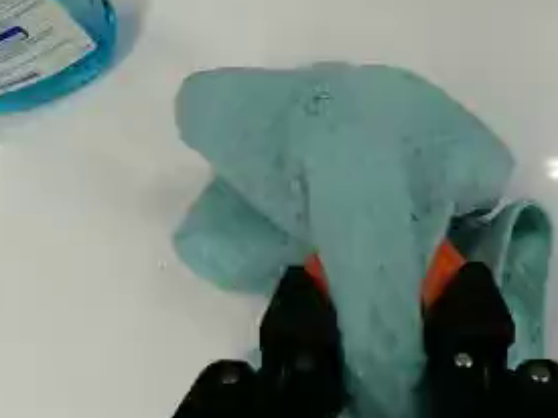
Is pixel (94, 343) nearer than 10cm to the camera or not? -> No.
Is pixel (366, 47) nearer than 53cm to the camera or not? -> Yes.
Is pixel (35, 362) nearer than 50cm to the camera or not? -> Yes.
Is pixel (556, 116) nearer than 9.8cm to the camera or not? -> No.
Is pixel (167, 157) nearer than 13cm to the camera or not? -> No.
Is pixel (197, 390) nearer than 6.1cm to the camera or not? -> No.
